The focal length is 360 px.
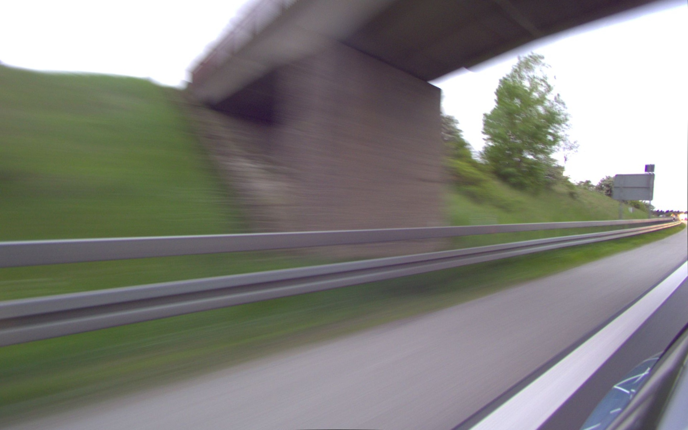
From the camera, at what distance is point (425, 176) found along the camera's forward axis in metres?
10.6

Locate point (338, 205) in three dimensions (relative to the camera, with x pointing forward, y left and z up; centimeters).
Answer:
(842, 3, 13)

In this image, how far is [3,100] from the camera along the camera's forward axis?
9643 mm

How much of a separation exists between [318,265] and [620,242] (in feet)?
50.7

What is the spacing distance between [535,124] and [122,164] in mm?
26781

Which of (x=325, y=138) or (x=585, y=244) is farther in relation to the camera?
(x=585, y=244)

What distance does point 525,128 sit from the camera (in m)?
25.4

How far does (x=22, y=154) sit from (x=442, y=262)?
26.5 ft

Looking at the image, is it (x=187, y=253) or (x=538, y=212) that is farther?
(x=538, y=212)

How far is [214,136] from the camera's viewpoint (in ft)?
43.4

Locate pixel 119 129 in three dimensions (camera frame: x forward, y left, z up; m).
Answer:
(9.97, 6.16, 2.20)

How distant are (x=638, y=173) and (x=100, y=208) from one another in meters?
34.7

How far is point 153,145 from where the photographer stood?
982cm

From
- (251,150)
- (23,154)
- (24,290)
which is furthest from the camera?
(251,150)

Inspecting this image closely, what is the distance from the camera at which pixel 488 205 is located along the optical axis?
745 inches

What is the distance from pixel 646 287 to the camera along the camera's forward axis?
721cm

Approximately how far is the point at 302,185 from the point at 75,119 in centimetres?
693

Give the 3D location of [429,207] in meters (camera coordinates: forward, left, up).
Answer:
(10.79, -2.72, 0.11)

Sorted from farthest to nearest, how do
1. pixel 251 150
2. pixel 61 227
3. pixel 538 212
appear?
pixel 538 212 → pixel 251 150 → pixel 61 227

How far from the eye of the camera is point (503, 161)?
32.2m

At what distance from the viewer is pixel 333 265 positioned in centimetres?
767

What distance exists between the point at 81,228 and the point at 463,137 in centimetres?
2618

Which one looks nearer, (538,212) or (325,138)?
(325,138)
